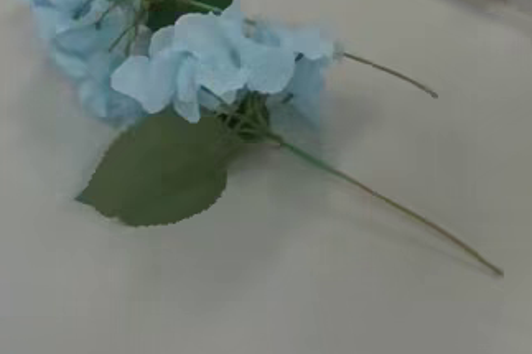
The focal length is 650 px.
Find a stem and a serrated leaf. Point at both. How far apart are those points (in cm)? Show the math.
Stem: at (300, 153), depth ≈ 46.7 cm
Serrated leaf: at (165, 168), depth ≈ 42.5 cm
Offset across the image ≈ 8.7 cm
Depth offset = 46.7 − 42.5 = 4.2 cm
Distance = √(offset across the image² + depth offset²) = √(8.7² + 4.2²) = 9.7 cm
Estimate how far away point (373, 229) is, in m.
0.47
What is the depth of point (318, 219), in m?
0.46
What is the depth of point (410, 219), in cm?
47.7
